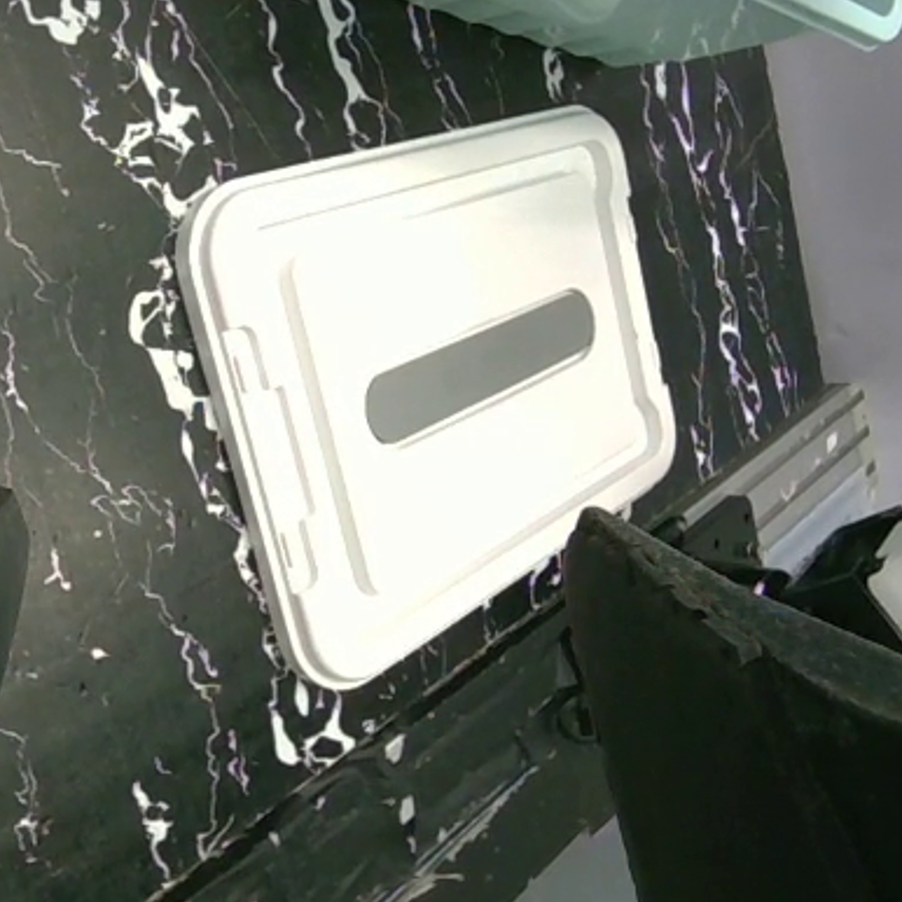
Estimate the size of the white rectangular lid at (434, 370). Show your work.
Real size ≈ 21.1 cm
Edge pixels: (387, 149), (485, 601)
Size in pixels = √((485 - 387)² + (601 - 149)²) = 463 px
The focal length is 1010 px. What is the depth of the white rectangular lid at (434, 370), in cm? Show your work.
Distance = focal length · real size / size in pixels = 1010 · 21.1 / 463 = 46.0 cm
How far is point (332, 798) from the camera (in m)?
0.434
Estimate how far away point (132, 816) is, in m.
0.371
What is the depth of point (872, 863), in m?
0.068
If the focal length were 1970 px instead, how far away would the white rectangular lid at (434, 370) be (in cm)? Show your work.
Distance = focal length · real size / size in pixels = 1970 · 21.1 / 463 = 89.8 cm
